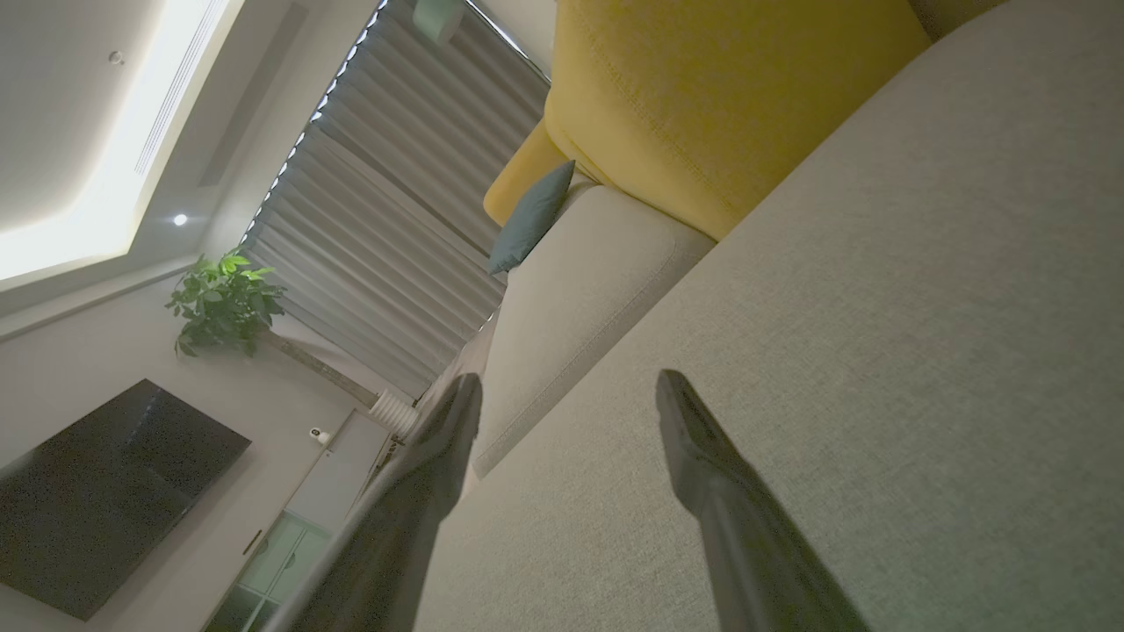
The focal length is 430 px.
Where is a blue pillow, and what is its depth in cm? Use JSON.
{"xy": [529, 225], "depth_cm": 171.8}
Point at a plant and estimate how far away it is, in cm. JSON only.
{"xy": [224, 299], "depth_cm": 303.7}
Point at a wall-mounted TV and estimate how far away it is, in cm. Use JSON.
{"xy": [103, 488], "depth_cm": 200.0}
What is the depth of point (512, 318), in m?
1.11
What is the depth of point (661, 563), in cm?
23.2
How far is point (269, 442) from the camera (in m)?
2.92
